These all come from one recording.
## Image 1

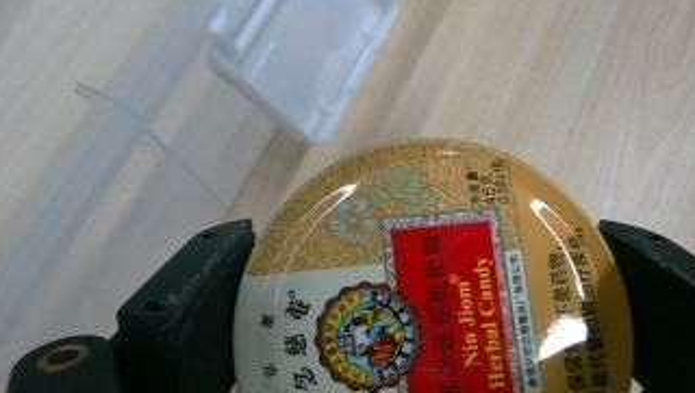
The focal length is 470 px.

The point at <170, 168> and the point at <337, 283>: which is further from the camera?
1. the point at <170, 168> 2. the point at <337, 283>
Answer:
1
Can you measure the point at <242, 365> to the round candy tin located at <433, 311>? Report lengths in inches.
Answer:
1.3 inches
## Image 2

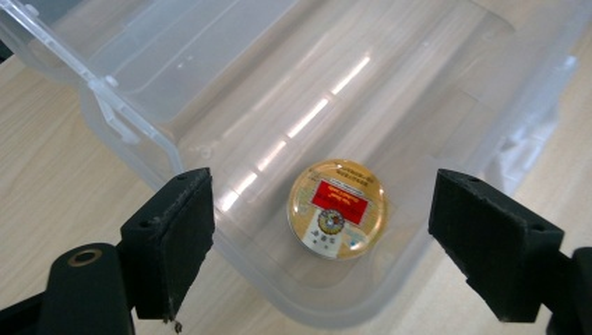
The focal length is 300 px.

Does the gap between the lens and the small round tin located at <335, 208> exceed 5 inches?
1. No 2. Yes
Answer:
2
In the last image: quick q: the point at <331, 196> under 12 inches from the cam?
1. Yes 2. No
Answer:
1
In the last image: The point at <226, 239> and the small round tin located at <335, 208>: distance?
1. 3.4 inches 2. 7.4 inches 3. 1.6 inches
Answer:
1
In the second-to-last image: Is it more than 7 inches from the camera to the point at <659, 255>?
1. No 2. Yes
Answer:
1
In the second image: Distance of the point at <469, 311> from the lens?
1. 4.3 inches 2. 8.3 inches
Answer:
2
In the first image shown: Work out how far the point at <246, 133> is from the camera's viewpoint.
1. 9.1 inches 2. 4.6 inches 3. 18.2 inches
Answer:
1
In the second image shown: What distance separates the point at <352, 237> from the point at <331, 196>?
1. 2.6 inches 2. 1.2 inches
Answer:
2
